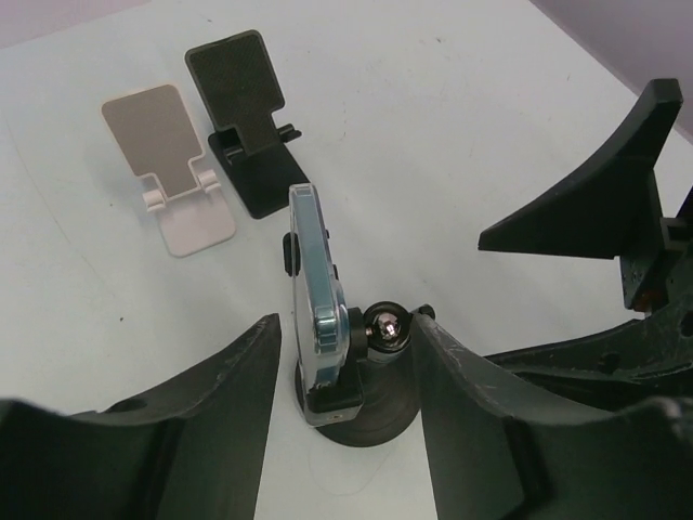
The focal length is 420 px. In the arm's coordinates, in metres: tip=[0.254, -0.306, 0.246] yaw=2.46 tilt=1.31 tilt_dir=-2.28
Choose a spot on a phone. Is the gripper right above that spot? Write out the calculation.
Phone: pixel (312, 293)
Spot straight below the gripper: (345, 313)
Offset right in the image ≈ -0.012 m
Offset up in the image ≈ 0.005 m
Image right, in the arm's axes = (cos(yaw), sin(yaw)) = (cos(2.46), sin(2.46)) = (-0.777, 0.630)
Image up, in the arm's axes = (-sin(yaw), cos(yaw)) = (-0.630, -0.777)
Move = offset right × image right + offset up × image up = -0.012 × (-0.777, 0.630) + 0.005 × (-0.630, -0.777) = (0.006, -0.011) m
Goal = tip + move = (0.254, -0.306) + (0.006, -0.011) = (0.260, -0.317) m
Length of the move = √(0.006² + (-0.011)²) = 0.013 m
Lined up (within 0.02 m)? 0.013 < 0.02, so yes
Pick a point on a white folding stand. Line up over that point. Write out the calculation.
White folding stand: pixel (173, 163)
Spot straight below the gripper: (345, 313)
Offset right in the image ≈ -0.136 m
Offset up in the image ≈ 0.185 m
Image right, in the arm's axes = (cos(yaw), sin(yaw)) = (cos(2.46), sin(2.46)) = (-0.777, 0.630)
Image up, in the arm's axes = (-sin(yaw), cos(yaw)) = (-0.630, -0.777)
Move = offset right × image right + offset up × image up = -0.136 × (-0.777, 0.630) + 0.185 × (-0.630, -0.777) = (-0.011, -0.229) m
Goal = tip + move = (0.254, -0.306) + (-0.011, -0.229) = (0.243, -0.535) m
Length of the move = √((-0.011)² + (-0.229)²) = 0.229 m
Lined up before moving (within 0.02 m)? 0.229 ≥ 0.02, so no
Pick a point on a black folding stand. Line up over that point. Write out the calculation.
Black folding stand: pixel (249, 119)
Spot straight below the gripper: (345, 313)
Offset right in the image ≈ -0.072 m
Offset up in the image ≈ 0.226 m
Image right, in the arm's axes = (cos(yaw), sin(yaw)) = (cos(2.46), sin(2.46)) = (-0.777, 0.630)
Image up, in the arm's axes = (-sin(yaw), cos(yaw)) = (-0.630, -0.777)
Move = offset right × image right + offset up × image up = -0.072 × (-0.777, 0.630) + 0.226 × (-0.630, -0.777) = (-0.086, -0.221) m
Goal = tip + move = (0.254, -0.306) + (-0.086, -0.221) = (0.168, -0.527) m
Length of the move = √((-0.086)² + (-0.221)²) = 0.237 m
Lined up before moving (within 0.02 m)? 0.237 ≥ 0.02, so no
